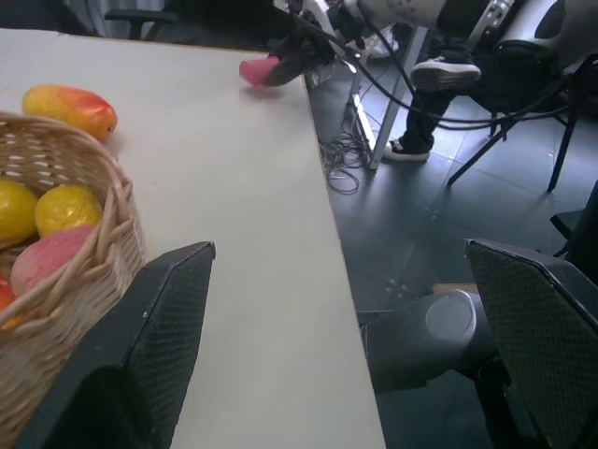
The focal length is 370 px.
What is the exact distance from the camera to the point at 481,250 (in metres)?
0.096

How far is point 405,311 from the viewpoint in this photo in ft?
1.509

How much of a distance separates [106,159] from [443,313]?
367 millimetres

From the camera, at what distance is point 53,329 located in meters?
0.159

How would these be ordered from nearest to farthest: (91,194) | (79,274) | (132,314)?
(132,314)
(79,274)
(91,194)

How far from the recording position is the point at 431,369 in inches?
16.86

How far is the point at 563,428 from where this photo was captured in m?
0.066

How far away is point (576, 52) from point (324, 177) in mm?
245

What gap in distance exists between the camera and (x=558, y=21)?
0.971 ft

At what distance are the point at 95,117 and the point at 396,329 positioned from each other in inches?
16.55

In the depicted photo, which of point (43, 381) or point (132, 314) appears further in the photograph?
point (43, 381)

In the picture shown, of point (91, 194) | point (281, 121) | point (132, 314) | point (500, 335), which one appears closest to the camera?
point (132, 314)

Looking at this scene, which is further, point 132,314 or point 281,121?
point 281,121

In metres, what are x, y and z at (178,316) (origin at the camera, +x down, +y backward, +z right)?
(0.018, -0.074, -0.024)

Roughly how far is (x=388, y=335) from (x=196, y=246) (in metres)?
0.423

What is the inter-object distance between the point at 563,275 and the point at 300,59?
0.445m

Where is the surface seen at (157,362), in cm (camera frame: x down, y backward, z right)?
(2.4, -6.3, -2.4)

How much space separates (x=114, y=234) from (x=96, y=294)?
0.030m

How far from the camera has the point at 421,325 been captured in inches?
16.84

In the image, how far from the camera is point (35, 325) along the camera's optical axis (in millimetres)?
150

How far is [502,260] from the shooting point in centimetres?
8.5

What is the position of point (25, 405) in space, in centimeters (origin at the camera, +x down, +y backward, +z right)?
(8.6, -17.4, -13.0)
